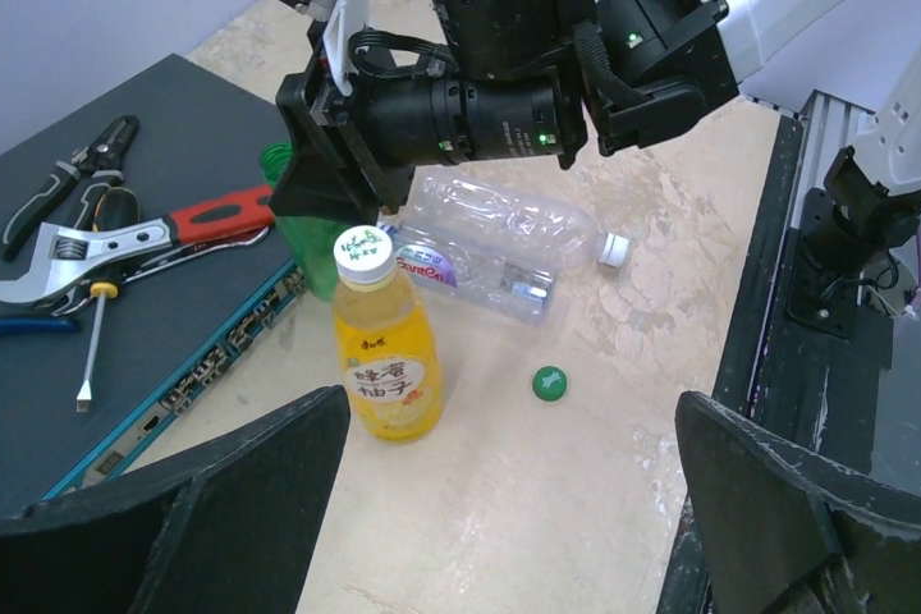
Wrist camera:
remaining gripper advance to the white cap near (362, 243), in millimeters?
Along the tool axis, the white cap near (362, 243) sits beyond the tool tip by 135 mm.

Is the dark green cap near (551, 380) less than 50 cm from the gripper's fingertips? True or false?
True

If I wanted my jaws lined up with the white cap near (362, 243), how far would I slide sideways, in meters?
The off-center distance of the white cap near (362, 243) from the gripper centerline is 0.084 m to the left.

